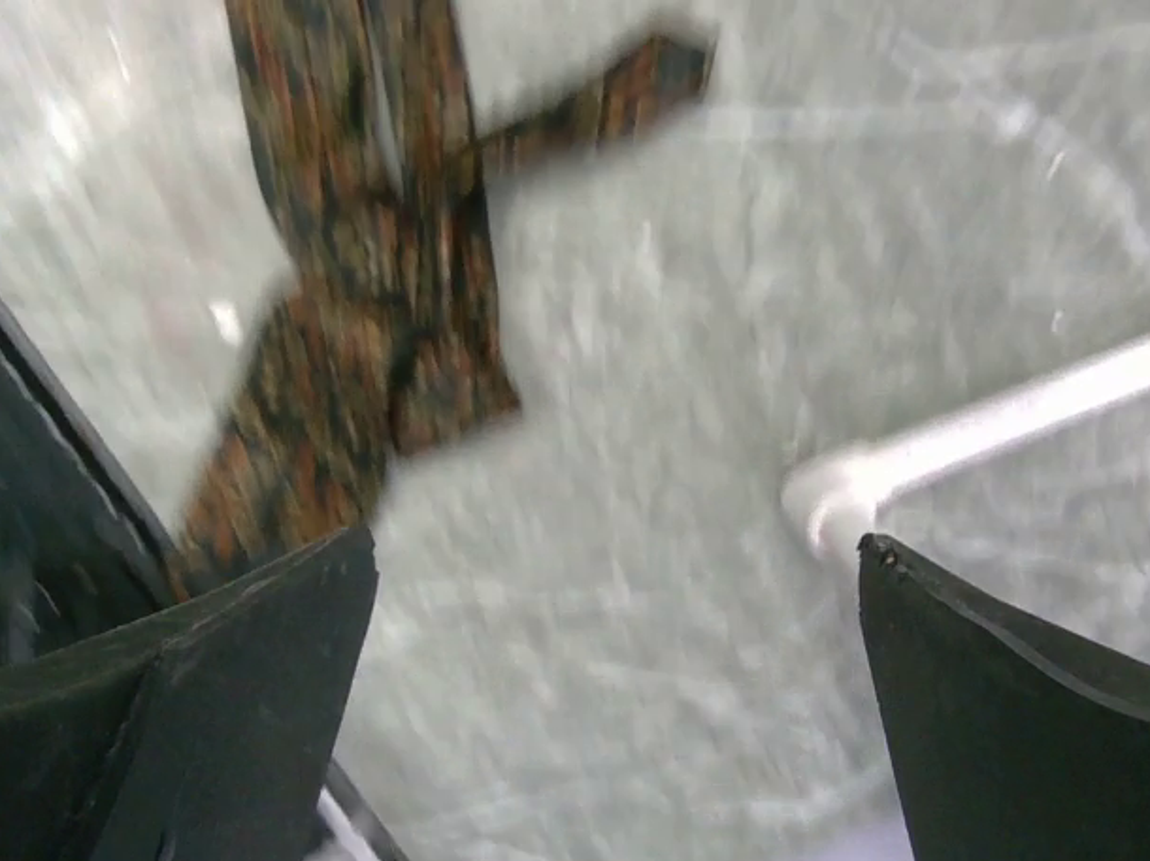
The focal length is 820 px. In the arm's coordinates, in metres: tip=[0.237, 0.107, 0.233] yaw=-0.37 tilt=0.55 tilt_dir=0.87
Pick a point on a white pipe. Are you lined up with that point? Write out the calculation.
White pipe: pixel (853, 479)
Spot straight below the gripper: (530, 311)
Error right in the image ≈ 0.154 m
Error up in the image ≈ -0.087 m
Image right, in the arm's axes = (cos(yaw), sin(yaw)) = (cos(-0.37), sin(-0.37)) = (0.932, -0.362)
Image up, in the arm's axes = (-sin(yaw), cos(yaw)) = (0.362, 0.932)
Move = error right × image right + error up × image up = 0.154 × (0.932, -0.362) + (-0.087) × (0.362, 0.932) = (0.112, -0.137) m
Goal = tip + move = (0.237, 0.107) + (0.112, -0.137) = (0.349, -0.030) m
Distance to move = √(0.112² + (-0.137)²) = 0.177 m
Lined up (within 0.02 m)? 0.177 ≥ 0.02, so no
